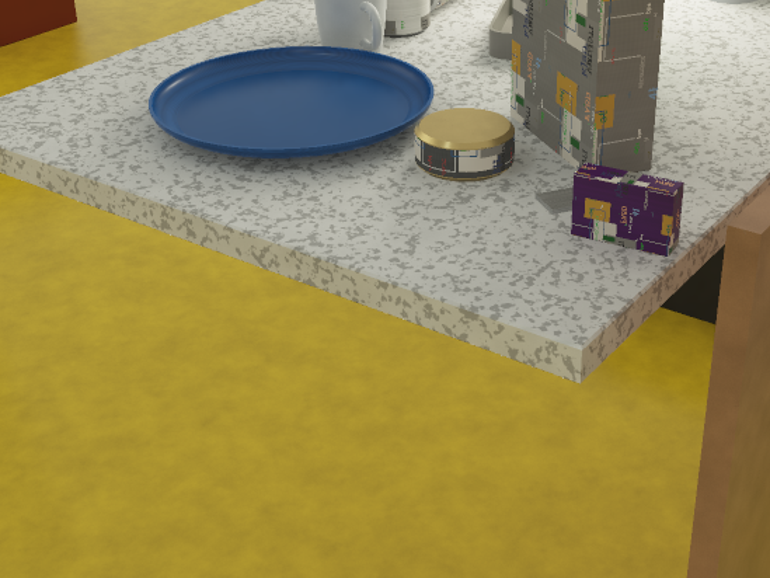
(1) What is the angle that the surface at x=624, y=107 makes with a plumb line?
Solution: 0 deg
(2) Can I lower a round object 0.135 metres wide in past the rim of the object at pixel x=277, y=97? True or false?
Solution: true
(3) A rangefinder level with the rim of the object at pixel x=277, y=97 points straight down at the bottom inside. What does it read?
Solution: 0.017 metres
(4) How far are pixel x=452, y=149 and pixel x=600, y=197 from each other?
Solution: 0.152 metres
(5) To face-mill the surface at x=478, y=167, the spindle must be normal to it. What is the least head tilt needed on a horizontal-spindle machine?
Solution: 0 deg
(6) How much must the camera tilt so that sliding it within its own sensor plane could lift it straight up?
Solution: 30 deg
